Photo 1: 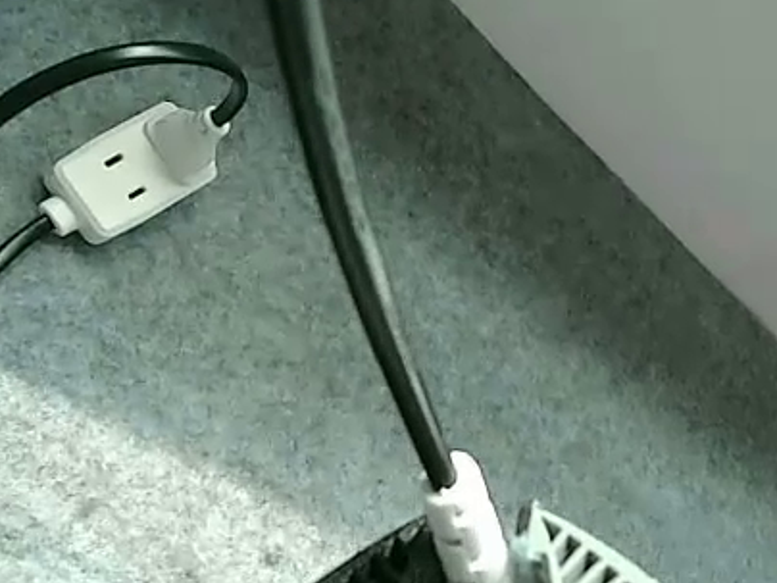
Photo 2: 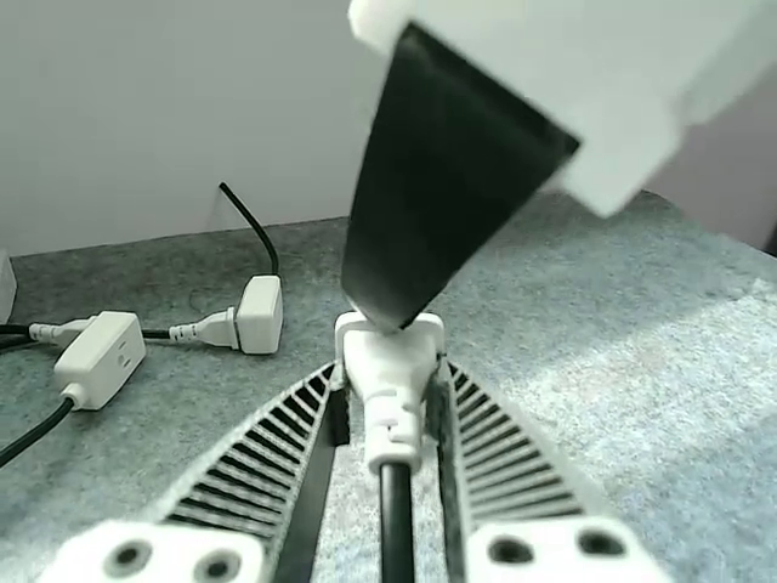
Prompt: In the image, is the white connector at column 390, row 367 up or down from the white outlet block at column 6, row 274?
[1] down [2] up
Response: [1] down

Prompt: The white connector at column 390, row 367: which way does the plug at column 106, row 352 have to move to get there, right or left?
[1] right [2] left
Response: [1] right

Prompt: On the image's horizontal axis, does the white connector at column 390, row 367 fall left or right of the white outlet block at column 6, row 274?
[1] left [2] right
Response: [2] right

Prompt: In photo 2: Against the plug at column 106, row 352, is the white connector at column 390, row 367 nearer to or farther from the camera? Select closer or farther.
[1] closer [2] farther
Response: [1] closer

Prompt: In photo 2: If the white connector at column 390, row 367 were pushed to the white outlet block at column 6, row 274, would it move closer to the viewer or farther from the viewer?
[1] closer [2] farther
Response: [2] farther

